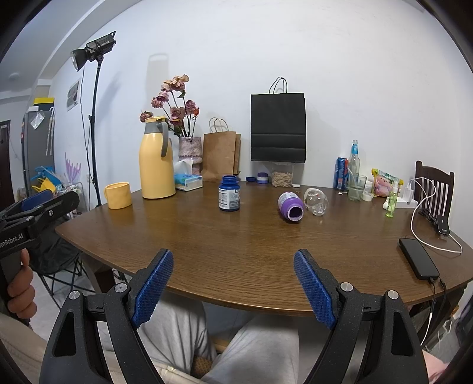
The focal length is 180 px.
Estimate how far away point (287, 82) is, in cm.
76.8
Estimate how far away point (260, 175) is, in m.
0.92
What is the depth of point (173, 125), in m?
0.87
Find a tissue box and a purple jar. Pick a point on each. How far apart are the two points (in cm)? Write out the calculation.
Tissue box: at (186, 183), depth ≈ 73.9 cm
Purple jar: at (291, 206), depth ≈ 43.1 cm
Difference across the image ≈ 34.9 cm
Depth difference = 73.9 - 43.1 = 30.8 cm
Total distance = √(difference across the image² + depth difference²) = √(34.9² + 30.8²) = 46.5 cm
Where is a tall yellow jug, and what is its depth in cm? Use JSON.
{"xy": [156, 167], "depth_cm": 60.9}
